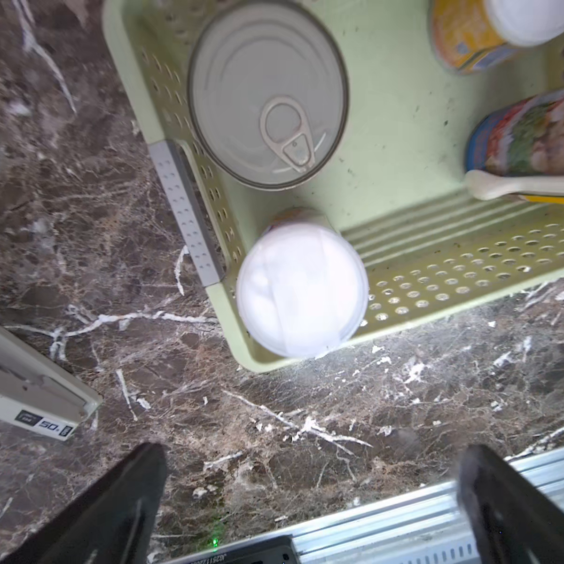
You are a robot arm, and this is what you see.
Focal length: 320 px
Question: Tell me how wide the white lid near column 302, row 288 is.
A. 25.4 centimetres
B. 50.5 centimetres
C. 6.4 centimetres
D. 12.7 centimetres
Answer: C. 6.4 centimetres

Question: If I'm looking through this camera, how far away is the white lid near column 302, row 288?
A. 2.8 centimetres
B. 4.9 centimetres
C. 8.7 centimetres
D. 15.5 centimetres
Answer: D. 15.5 centimetres

